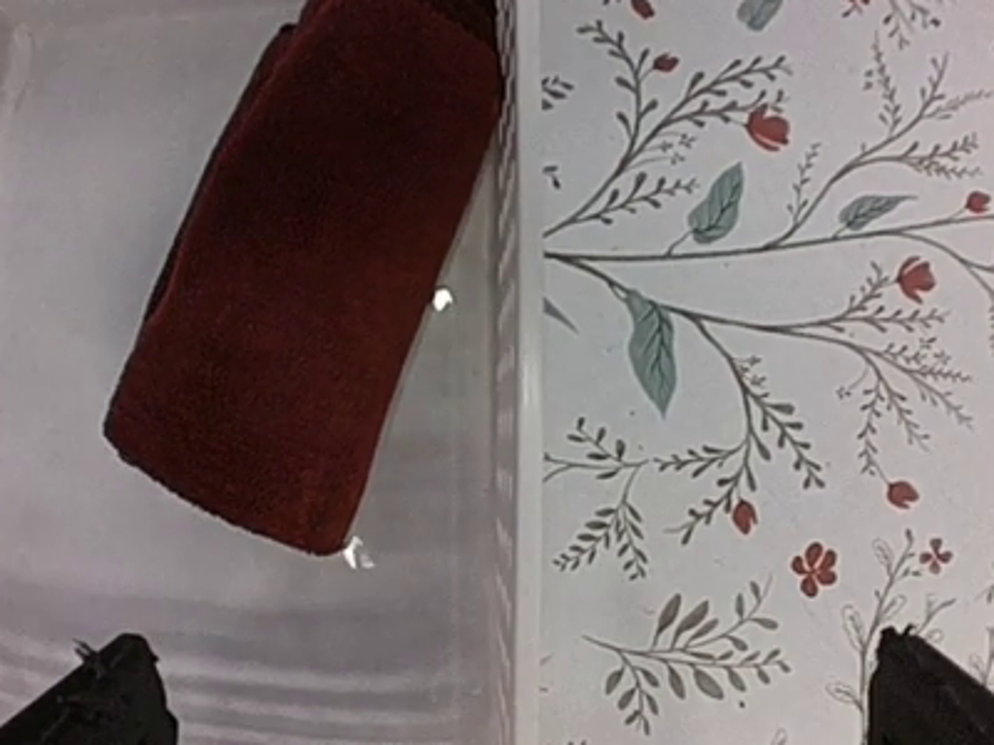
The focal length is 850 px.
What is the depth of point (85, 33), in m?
0.285
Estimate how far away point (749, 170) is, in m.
0.281
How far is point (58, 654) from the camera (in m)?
0.242
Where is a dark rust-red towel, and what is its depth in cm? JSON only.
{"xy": [254, 396], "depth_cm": 21.0}
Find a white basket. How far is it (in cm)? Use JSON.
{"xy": [50, 53], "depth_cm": 28.3}
